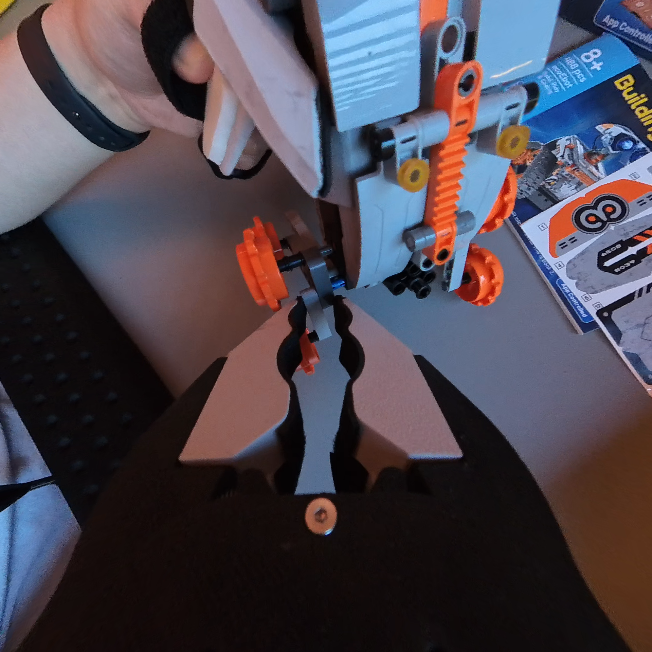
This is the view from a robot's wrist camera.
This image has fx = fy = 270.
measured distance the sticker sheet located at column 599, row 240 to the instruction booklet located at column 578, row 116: 92 mm
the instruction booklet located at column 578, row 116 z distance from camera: 192 mm
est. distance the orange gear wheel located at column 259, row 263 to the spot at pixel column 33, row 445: 265 mm
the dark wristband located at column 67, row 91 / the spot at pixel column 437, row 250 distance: 228 mm
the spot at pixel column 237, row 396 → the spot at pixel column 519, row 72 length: 121 mm
